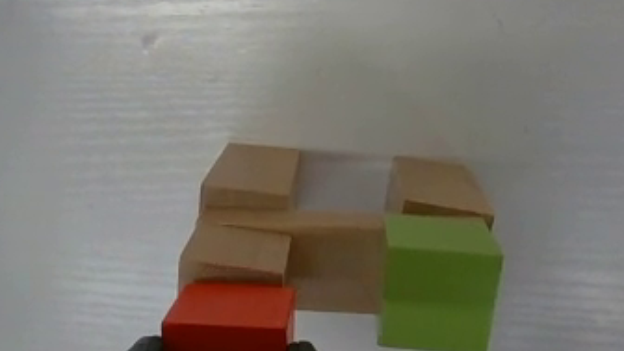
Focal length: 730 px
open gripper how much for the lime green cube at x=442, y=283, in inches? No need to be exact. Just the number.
1
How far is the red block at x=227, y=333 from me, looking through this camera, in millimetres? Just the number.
142
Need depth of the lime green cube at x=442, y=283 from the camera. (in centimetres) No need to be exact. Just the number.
16
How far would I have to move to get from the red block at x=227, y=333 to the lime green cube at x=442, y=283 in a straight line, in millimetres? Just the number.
51
